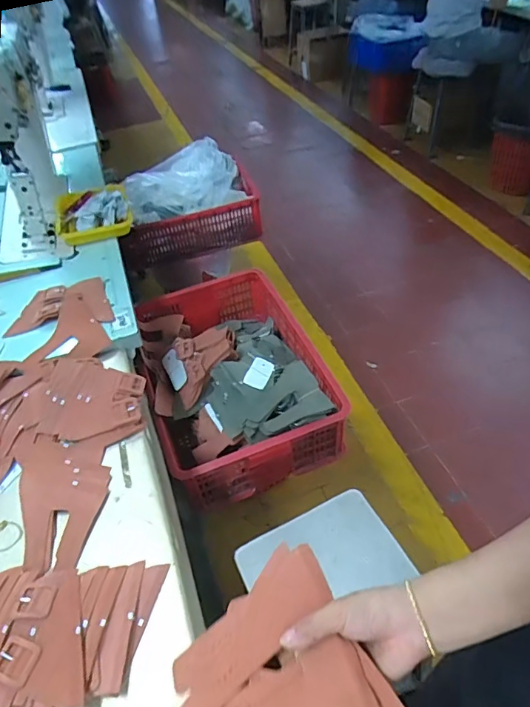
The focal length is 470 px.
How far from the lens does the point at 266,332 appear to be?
4.186ft

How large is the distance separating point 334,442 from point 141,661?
2.067ft

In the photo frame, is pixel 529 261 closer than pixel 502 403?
No

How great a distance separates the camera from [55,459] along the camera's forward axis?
783mm

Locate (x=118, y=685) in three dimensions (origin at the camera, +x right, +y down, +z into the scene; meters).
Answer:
(-0.178, 0.404, 0.567)

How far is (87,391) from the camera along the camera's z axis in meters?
0.84

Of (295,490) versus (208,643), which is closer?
(208,643)

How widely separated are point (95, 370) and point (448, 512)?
1.10 m

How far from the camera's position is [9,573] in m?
0.65

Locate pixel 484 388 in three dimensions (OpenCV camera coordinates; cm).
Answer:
(81.3, 13.0, 172.3)

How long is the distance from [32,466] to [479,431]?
1410mm

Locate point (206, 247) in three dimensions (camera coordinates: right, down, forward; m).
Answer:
(-0.218, -0.397, 1.749)

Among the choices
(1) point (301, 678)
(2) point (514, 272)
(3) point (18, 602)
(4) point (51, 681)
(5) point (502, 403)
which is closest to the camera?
(1) point (301, 678)

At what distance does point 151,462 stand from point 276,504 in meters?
0.76

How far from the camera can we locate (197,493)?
104.6 centimetres

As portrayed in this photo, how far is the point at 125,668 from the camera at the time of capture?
577 millimetres

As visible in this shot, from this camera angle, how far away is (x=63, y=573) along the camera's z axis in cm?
64.9

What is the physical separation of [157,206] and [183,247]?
0.568ft

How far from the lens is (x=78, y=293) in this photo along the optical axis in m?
1.03

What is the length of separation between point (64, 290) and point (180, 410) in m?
0.38

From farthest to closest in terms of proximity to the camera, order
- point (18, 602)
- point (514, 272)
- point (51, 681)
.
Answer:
point (514, 272)
point (18, 602)
point (51, 681)

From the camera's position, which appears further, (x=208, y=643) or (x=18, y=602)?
(x=18, y=602)

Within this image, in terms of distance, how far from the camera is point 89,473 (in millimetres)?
769
